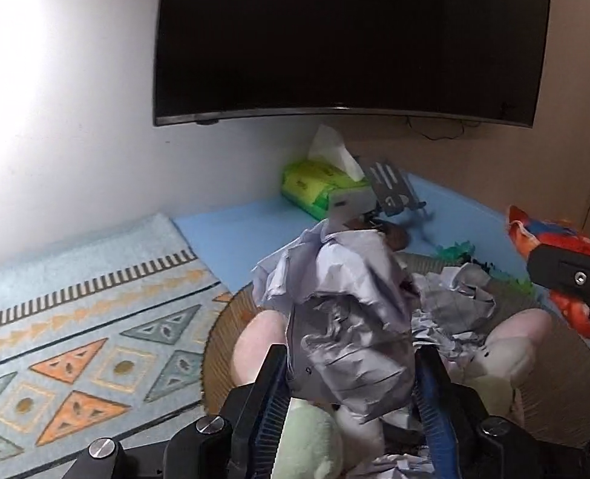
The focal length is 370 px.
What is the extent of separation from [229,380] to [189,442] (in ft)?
0.422

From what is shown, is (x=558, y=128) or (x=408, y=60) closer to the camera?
(x=408, y=60)

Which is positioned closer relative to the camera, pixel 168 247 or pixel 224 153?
pixel 168 247

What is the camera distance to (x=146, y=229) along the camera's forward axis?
1.561 ft

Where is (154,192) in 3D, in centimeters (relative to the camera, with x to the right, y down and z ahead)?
(-19.5, -6.6, 48.7)

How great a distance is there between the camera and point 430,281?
259 mm

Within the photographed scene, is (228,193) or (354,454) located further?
(228,193)

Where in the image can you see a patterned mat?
(21,387)

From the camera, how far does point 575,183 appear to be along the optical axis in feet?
4.966

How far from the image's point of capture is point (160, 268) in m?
0.406

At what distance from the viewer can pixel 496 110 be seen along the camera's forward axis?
0.695 metres

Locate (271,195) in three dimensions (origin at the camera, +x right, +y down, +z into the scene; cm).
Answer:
(-3.9, -7.1, 60.2)

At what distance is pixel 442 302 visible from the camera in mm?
243

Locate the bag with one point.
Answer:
[567, 236]

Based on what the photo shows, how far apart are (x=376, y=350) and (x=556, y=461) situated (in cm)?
6.0

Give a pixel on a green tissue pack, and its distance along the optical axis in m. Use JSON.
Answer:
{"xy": [317, 182], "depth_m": 0.529}

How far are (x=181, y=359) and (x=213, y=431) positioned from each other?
234 millimetres

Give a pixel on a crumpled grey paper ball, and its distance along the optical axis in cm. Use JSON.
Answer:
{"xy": [348, 333], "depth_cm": 10.5}

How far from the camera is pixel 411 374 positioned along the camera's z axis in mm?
105

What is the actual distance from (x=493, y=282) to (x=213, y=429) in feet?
0.938

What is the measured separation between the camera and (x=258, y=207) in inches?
22.42
